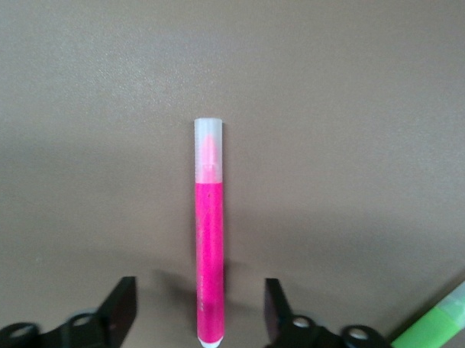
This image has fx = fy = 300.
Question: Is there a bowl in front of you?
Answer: No, I don't see a bowl.

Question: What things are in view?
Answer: A pink marker, part of a green marker, and black gripper fingers.

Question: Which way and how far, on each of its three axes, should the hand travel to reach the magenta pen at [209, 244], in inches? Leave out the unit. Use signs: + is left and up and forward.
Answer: [-0.1, 1.0, 0.2]

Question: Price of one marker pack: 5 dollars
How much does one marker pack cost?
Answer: One marker pack costs 5 dollars.

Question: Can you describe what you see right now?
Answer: I see a pink marker with a translucent cap lying on a plain grey-brown surface between my black gripper fingers, with part of a green marker at the lower right.

